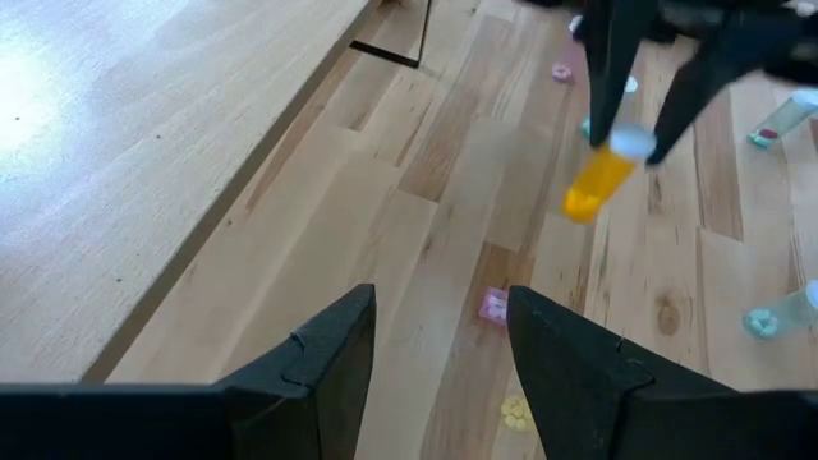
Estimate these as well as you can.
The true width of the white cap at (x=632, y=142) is 25 millimetres.
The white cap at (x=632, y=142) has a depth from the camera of 227 millimetres.
